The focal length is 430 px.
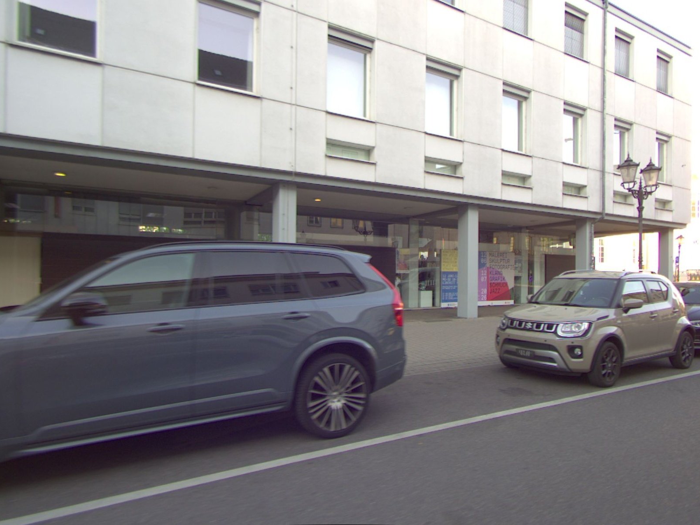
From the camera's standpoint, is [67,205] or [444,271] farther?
[444,271]

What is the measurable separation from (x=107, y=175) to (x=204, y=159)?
257 cm

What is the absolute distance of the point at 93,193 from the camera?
1134 cm

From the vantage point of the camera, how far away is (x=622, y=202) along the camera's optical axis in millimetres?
17744

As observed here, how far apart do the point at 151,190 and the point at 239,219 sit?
8.45ft

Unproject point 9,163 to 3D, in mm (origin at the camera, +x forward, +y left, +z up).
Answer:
(8851, 7056, 1975)

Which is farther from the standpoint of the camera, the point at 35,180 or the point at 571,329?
the point at 35,180

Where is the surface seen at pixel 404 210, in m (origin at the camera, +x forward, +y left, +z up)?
(15.58, -1.96, 1.80)

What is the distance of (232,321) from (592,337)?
485 centimetres

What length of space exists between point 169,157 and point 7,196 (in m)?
7.07

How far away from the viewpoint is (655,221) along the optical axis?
19.2m

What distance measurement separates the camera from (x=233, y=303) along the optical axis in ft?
11.9

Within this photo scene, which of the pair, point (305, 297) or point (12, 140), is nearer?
point (305, 297)

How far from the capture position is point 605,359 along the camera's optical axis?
19.7ft

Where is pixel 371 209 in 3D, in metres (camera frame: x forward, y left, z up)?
(15.21, -0.76, 1.79)

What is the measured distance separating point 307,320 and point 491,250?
15784 mm

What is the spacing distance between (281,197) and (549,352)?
6982 millimetres

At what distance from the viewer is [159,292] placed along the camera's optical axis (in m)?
4.83

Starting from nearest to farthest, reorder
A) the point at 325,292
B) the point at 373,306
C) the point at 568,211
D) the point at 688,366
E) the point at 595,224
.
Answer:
the point at 325,292, the point at 373,306, the point at 688,366, the point at 568,211, the point at 595,224

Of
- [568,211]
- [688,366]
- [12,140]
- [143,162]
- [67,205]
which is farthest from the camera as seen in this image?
[568,211]

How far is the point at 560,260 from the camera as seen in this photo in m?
20.7

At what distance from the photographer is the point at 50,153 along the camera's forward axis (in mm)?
8288

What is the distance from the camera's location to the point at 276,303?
387cm
